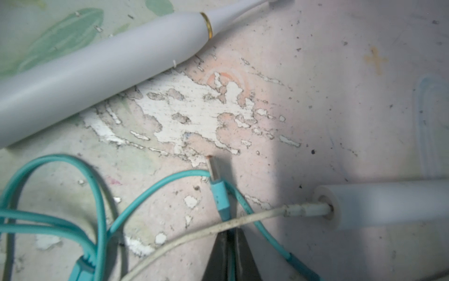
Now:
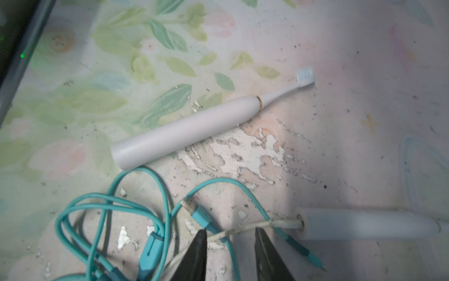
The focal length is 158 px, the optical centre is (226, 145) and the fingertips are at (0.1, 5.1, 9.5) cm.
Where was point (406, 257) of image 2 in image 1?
[419, 235]
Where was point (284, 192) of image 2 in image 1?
[254, 164]
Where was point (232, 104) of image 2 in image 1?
[159, 24]
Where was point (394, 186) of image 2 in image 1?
[406, 144]
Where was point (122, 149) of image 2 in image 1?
out of view
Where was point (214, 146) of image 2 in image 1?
[143, 103]
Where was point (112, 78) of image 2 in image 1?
out of view
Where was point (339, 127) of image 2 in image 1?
[333, 67]
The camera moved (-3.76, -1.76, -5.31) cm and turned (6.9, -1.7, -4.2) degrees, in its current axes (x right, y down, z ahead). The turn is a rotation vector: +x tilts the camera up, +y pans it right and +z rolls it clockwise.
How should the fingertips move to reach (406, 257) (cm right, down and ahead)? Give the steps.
Same point in image 1: (419, 235)
Lens distortion: small
Corrected for the turn = (419, 235) rotated by (-6.9, 1.7, 4.2) degrees = (441, 283)
Shift in x = 441 − 406 = 35 px
Pixels from centre = 441 − 226 = 215 px
Depth = (focal length × move right − pixels from centre × move ahead) ÷ shift = (158 × (-3.76) − 215 × (-5.31)) ÷ 35 = (-594.08 − (-1141.65)) ÷ 35 = 547.57 ÷ 35 = 15.6 cm
Right of the camera ≈ 17.9 cm
Down from the camera ≈ 10.4 cm
From the fingertips = (right, down, depth) − fingertips = (17.9, 10.4, 15.6) − (0.1, 5.1, 9.5) = (17.8, 5.3, 6.1) cm
If I closed now, would that point be between the fingertips? no
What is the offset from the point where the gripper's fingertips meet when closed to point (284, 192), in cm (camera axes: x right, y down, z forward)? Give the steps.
Same point in image 1: (254, 164)
Lens distortion: small
Corrected for the turn = (254, 164) rotated by (-6.9, 1.7, 4.2) degrees = (257, 186)
Shift in x = 257 − 284 = -27 px
Pixels from centre = 257 − 226 = 31 px
Depth = (focal length × move right − pixels from centre × move ahead) ÷ shift = (158 × (-3.76) − 31 × (-5.31)) ÷ (-27) = (-594.08 − (-164.61)) ÷ (-27) = -429.47 ÷ (-27) = 15.9 cm
Right of the camera ≈ 5.8 cm
Down from the camera ≈ 4.4 cm
From the fingertips = (right, down, depth) − fingertips = (5.8, 4.4, 15.9) − (0.1, 5.1, 9.5) = (5.7, -0.7, 6.4) cm
If I closed now, would that point be between the fingertips? no
